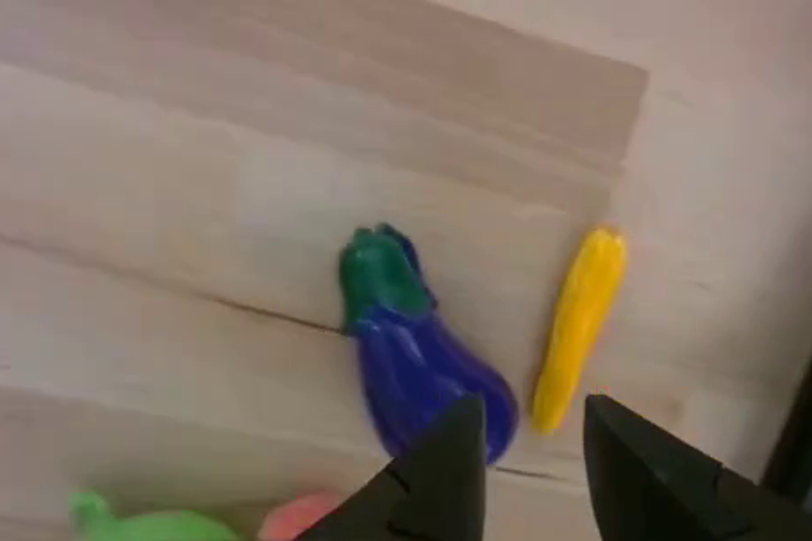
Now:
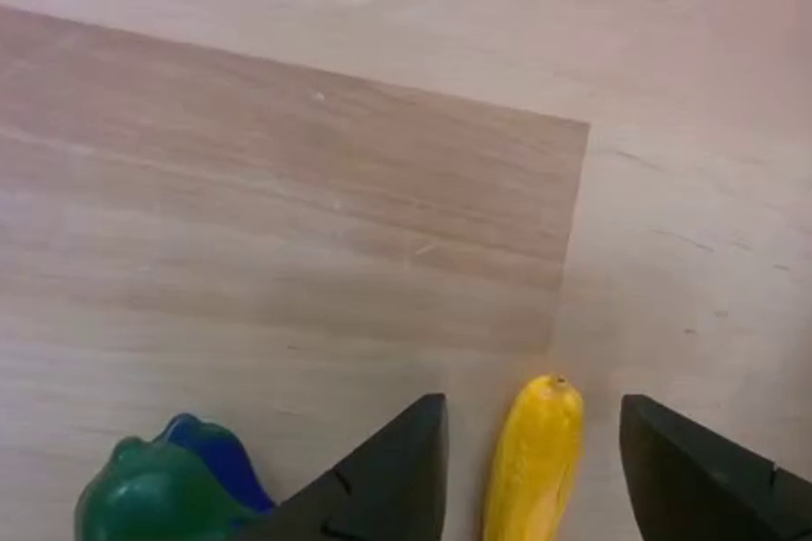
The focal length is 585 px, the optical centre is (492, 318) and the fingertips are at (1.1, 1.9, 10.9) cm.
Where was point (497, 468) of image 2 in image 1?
[567, 283]
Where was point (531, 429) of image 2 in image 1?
[592, 257]
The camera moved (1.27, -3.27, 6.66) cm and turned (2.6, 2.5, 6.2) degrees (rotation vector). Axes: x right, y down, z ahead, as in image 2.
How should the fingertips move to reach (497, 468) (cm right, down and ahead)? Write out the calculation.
In image 1: (567, 283)
Lens distortion: small
With the camera's turn undone = (567, 283) rotated by (-2.6, -2.5, -6.2) degrees = (538, 303)
Parallax in y = 303 - 468 = -165 px
Pixels from centre = 303 - 318 = -15 px
Depth = (focal length · move down - pixels from centre · move ahead) / parallax = (585 · (-3.27) - (-15) · 6.66) / (-165) = (-1912.95 - (-99.9)) / (-165) = -1813.05 / (-165) = 11.0 cm
Right of the camera = (x - centre x) · depth / focal length = (497 - 492) · 11.0 / 585 = 0.1 cm
Down from the camera = (y - centre y) · depth / focal length = (468 - 318) · 11.0 / 585 = 2.8 cm
From the fingertips = (right, down, depth) - fingertips = (0.1, 2.8, 11.0) - (1.1, 1.9, 10.9) = (-1.0, 0.9, 0.1) cm
Between the fingers? yes
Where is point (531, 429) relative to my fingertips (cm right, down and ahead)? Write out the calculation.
In image 1: (592, 257)
Lens distortion: small
With the camera's turn undone = (592, 257) rotated by (-2.6, -2.5, -6.2) degrees = (560, 275)
Parallax in y = 275 - 429 = -154 px
Pixels from centre = 275 - 318 = -43 px
Depth = (focal length · move down - pixels from centre · move ahead) / parallax = (585 · (-3.27) - (-43) · 6.66) / (-154) = (-1912.95 - (-286.38)) / (-154) = -1626.57 / (-154) = 10.6 cm
Right of the camera = (x - centre x) · depth / focal length = (531 - 492) · 10.6 / 585 = 0.7 cm
Down from the camera = (y - centre y) · depth / focal length = (429 - 318) · 10.6 / 585 = 2.0 cm
From the fingertips = (right, down, depth) - fingertips = (0.7, 2.0, 10.6) - (1.1, 1.9, 10.9) = (-0.4, 0.1, -0.3) cm
Between the fingers? yes
